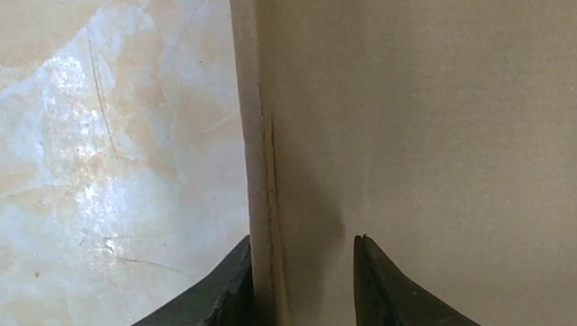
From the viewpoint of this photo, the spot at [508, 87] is 14.8 centimetres away.
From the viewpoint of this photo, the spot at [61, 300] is 16.7 centimetres away.
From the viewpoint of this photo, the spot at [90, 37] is 14.6 centimetres away.
